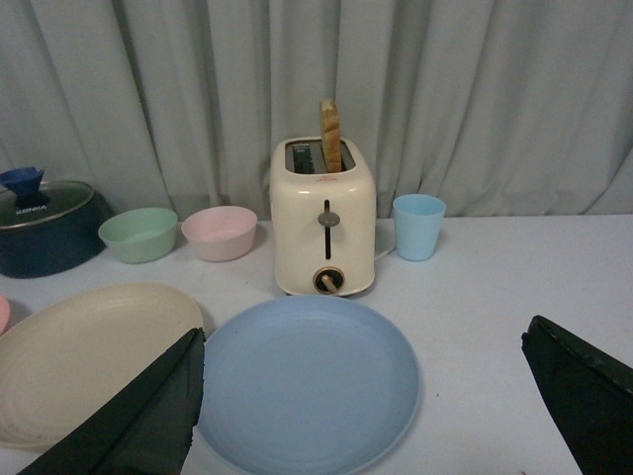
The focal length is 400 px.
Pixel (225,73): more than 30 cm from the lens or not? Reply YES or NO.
YES
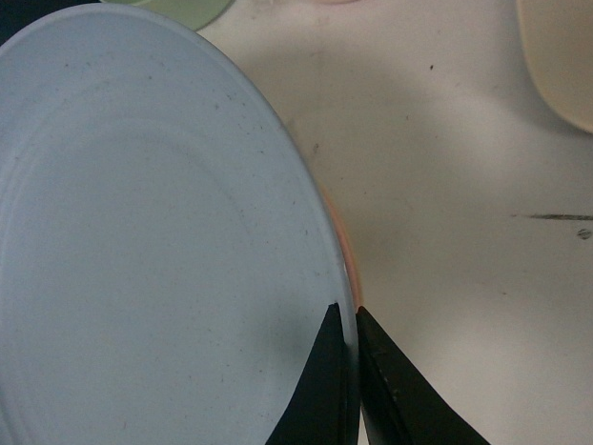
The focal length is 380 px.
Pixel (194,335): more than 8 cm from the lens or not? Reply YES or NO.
YES
